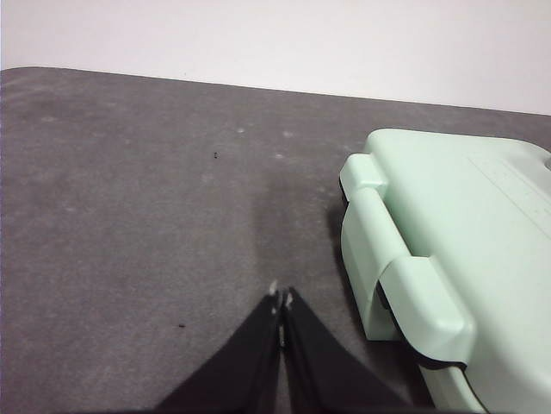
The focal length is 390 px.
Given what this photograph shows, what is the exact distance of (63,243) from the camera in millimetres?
299

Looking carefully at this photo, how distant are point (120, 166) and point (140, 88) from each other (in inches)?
10.28

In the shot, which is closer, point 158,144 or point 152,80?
point 158,144

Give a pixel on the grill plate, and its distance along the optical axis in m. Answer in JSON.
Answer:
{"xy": [456, 250], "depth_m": 0.208}

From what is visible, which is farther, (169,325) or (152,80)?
(152,80)

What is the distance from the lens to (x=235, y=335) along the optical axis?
0.091 meters

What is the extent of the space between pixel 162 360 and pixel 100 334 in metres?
0.044

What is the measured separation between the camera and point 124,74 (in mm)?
657

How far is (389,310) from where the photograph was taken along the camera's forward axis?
0.209 meters

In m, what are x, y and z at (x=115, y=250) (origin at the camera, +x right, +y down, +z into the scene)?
(-0.127, 0.033, 0.300)

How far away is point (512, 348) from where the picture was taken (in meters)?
0.161

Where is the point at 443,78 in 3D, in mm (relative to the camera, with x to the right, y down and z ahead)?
(288, -228, 698)

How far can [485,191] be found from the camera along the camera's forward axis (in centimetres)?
26.4

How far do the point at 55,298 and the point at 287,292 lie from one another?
6.03 inches

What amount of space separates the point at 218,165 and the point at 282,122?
0.168m

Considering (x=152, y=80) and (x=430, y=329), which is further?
(x=152, y=80)

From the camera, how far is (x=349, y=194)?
0.947ft

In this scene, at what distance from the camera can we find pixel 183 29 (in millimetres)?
619
